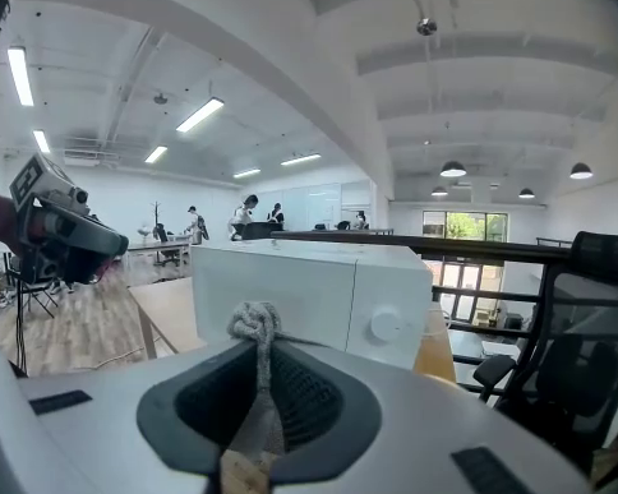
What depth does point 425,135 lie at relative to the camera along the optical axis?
4.29 m

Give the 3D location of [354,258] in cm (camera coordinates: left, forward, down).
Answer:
(-6.9, 29.7, 1.7)

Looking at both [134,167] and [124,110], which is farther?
[134,167]

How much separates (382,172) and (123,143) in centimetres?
701.6

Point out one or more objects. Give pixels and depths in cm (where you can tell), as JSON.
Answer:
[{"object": "grey cloth", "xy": [258, 331]}, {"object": "round knob", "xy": [383, 326], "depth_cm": 24.7}]

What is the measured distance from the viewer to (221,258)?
14.05 inches

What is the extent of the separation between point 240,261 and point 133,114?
509.3 cm

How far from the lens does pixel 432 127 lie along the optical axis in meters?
3.85

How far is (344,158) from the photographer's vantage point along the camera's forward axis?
5.59m

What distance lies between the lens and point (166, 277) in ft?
10.85

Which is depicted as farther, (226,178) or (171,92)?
(226,178)

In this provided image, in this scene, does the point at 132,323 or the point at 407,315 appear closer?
the point at 407,315

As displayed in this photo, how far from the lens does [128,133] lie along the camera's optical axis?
3.15 m

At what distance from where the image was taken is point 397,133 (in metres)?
4.39

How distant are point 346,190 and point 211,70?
4470 mm

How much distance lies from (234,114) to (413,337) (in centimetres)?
493.9

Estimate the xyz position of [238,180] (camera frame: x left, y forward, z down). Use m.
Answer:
(2.393, 6.186, -2.324)

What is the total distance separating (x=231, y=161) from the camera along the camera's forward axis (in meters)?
6.02
